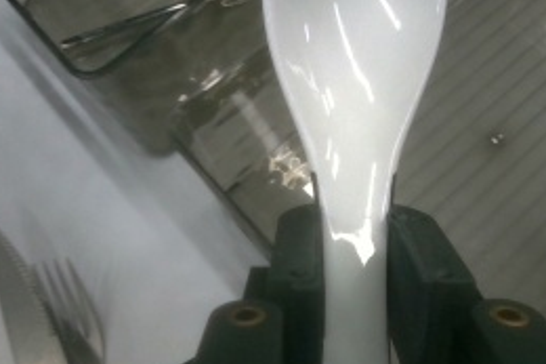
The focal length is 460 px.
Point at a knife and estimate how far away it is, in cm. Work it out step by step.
Position in the image: (38, 354)
Opposite edges: (1, 309), (38, 298)
Size in the image = √((38 - 1)² + (309 - 298)²) = 39 px
True size ≈ 1.7 cm
Depth = focal length × true size / size in the image = 460 × 1.7 / 39 = 20.1 cm
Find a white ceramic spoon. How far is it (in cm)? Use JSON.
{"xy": [353, 9], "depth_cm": 8.6}
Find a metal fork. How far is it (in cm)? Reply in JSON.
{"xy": [64, 295], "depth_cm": 22.3}
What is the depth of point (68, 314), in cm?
21.8
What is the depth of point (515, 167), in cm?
23.3
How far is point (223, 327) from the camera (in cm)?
6.5
